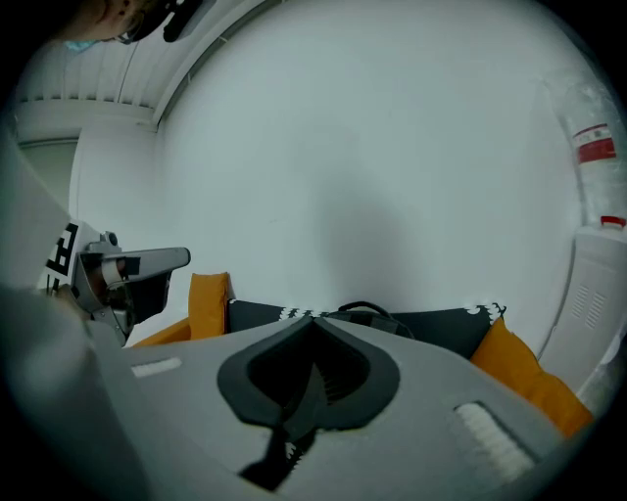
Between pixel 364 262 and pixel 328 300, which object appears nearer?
pixel 364 262

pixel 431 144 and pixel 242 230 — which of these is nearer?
pixel 431 144

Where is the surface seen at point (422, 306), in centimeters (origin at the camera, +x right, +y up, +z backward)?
(31.7, -17.1, -35.8)

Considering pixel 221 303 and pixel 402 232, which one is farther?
pixel 221 303

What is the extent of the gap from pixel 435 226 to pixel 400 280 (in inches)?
6.83

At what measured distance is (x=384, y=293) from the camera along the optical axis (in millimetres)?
406

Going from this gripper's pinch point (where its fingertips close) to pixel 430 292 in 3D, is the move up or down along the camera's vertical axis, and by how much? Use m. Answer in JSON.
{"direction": "down", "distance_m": 0.070}

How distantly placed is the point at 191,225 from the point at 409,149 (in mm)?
1183

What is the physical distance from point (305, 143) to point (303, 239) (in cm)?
31.6

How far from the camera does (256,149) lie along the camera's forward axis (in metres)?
0.501

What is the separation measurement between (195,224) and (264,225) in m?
0.610

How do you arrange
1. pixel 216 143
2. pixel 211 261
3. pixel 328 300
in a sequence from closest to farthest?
1. pixel 328 300
2. pixel 216 143
3. pixel 211 261

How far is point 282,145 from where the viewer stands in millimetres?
451

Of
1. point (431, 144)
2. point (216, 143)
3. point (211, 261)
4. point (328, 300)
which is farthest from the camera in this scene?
point (211, 261)

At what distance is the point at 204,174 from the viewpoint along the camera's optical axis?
67.9 cm

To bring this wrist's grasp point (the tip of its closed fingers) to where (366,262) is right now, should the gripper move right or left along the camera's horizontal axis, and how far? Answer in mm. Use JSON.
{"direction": "right", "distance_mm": 161}

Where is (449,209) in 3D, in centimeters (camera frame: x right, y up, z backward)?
(34.0, 9.7, -28.9)

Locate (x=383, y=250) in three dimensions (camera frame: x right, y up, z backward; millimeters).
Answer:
(192, -7, -385)

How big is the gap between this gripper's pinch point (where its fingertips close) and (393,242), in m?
0.350

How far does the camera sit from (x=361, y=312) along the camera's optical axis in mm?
363

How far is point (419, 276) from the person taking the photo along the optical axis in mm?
352

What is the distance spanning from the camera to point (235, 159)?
1.832 feet

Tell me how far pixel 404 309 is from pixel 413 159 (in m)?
0.417

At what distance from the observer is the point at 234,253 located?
2.173ft

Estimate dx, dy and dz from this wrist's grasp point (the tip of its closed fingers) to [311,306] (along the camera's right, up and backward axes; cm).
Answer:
(-0.3, -16.8, -43.0)

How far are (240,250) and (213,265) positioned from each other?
294mm

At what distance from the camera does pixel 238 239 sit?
0.633m
